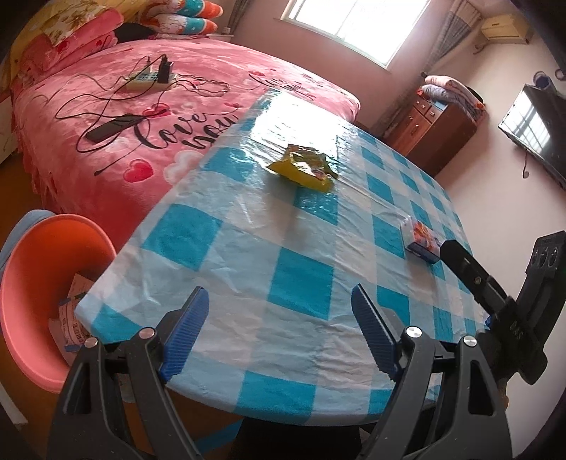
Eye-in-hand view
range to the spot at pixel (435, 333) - 20.4 cm
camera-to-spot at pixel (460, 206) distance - 96.5 cm
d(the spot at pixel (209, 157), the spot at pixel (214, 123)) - 26.9 cm
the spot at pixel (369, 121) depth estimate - 223.6 cm
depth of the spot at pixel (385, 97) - 195.2 cm
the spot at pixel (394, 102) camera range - 193.6 cm
